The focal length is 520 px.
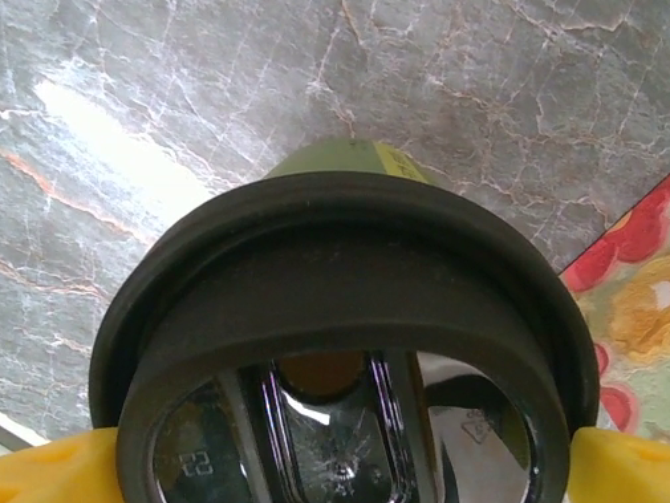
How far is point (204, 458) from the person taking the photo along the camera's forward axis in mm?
83

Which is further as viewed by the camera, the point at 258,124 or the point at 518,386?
the point at 258,124

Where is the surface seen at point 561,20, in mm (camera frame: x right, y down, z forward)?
(72, -73, 162)

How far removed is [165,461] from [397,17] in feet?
0.468

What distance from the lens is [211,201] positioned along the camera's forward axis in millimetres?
83

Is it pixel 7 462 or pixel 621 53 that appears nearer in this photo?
pixel 7 462

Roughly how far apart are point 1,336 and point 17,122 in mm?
93

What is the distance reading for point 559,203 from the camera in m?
0.186

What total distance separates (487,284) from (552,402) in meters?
0.020

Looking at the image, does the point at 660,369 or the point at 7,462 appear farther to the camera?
the point at 660,369

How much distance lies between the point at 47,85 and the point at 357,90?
0.105 metres

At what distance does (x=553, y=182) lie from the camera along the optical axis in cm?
18.3

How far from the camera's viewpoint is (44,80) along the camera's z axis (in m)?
0.177

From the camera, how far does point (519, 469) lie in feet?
0.267

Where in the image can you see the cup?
[335, 161]

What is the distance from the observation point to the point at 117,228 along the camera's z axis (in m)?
0.197

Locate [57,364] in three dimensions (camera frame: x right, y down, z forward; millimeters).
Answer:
(-119, 48, 224)

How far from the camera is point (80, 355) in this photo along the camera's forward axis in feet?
0.727
